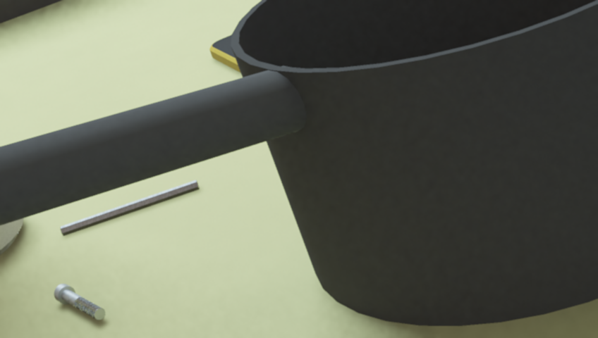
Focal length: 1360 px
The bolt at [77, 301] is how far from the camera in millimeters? 544
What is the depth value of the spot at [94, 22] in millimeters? 993
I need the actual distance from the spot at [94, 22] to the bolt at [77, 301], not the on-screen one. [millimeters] 481
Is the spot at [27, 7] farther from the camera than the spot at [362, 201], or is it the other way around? spot at [27, 7]
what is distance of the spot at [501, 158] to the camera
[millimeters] 418
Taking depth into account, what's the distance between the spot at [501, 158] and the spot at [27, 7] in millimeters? 739
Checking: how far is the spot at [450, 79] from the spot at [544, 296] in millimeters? 81
